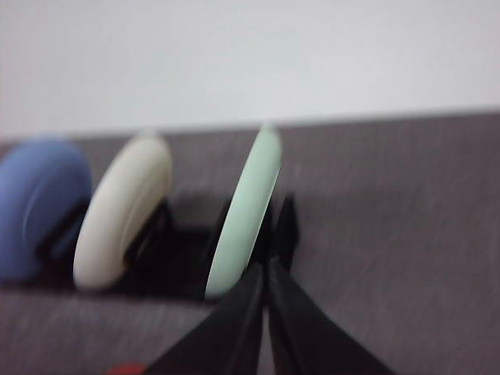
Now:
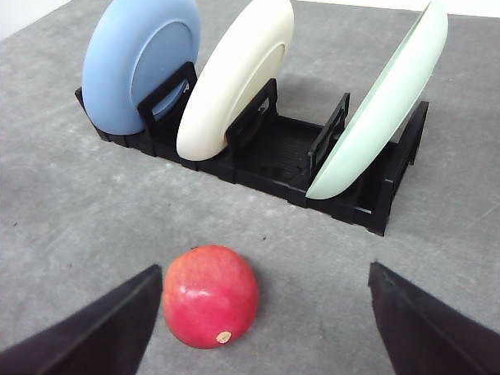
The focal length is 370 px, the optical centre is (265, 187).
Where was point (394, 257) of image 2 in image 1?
hidden
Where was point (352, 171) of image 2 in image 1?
[234, 261]
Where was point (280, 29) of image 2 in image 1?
[157, 160]
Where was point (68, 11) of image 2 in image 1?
out of view
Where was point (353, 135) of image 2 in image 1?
[227, 233]
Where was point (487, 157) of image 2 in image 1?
[353, 225]
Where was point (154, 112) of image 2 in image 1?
[53, 252]
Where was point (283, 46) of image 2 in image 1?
[164, 173]
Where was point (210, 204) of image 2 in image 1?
[121, 329]
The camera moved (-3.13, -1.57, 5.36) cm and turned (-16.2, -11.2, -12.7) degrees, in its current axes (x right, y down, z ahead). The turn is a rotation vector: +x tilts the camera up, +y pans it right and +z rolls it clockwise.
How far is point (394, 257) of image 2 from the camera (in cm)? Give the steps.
Same point in image 1: hidden, so can't triangulate
Depth ≈ 34.8 cm
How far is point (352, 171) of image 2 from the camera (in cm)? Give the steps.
Same point in image 1: (234, 261)
Lens distortion: small
Without the rotation = (234, 261) rotated by (16.2, 11.2, 12.7) degrees = (303, 155)
Shift in x = 303 − 352 = -49 px
Pixels from centre = 303 − 265 = 38 px
Depth = (focal length × move right − pixels from centre × move ahead) / shift = (370 × (-3.13) − 38 × 5.36) / (-49) = (-1158.1 − 203.68) / (-49) = -1361.78 / (-49) = 27.8 cm
